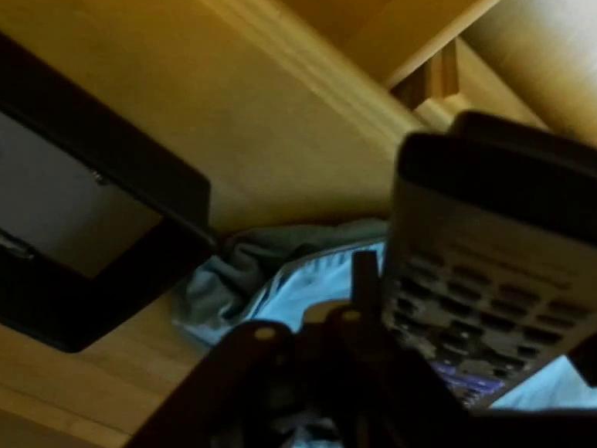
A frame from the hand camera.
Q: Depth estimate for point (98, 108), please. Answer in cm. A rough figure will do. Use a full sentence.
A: The camera sees point (98, 108) at a depth of 30 centimeters.
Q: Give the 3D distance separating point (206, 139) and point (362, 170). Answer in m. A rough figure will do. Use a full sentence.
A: The distance from point (206, 139) to point (362, 170) is 0.09 meters.
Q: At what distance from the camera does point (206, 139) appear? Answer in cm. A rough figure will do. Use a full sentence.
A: Relative to the camera, point (206, 139) sits at a depth of 31 centimeters.
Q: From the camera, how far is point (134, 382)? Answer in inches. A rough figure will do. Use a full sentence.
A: Point (134, 382) has a depth from the camera of 20 inches.
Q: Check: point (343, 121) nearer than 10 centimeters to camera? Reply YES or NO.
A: NO
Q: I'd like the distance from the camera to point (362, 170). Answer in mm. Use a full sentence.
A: Point (362, 170) has a depth from the camera of 316 millimeters.
